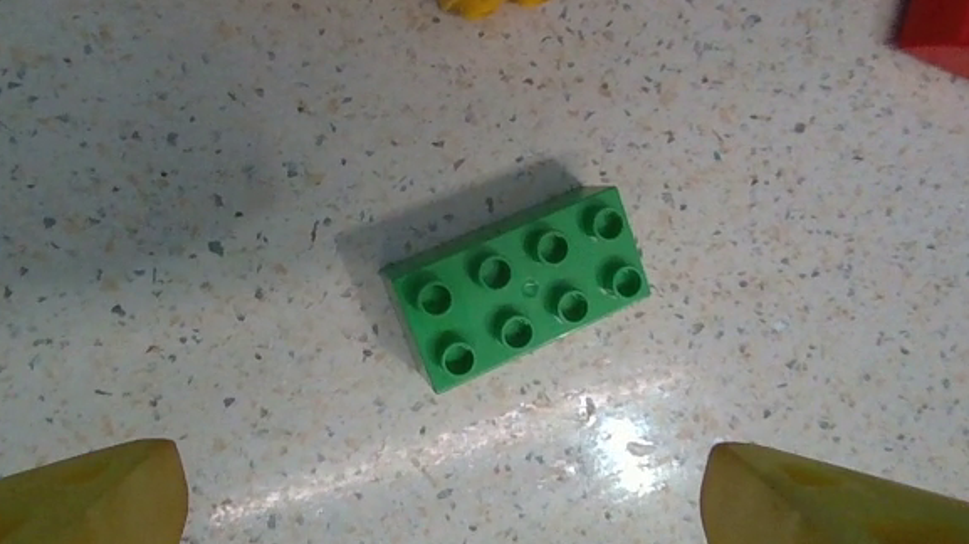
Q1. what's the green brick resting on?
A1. a speckled white surface

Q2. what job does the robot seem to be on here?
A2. picking up toy bricks

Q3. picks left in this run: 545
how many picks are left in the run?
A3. 545 picks

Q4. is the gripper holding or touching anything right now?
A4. No, the jaws are open and empty.

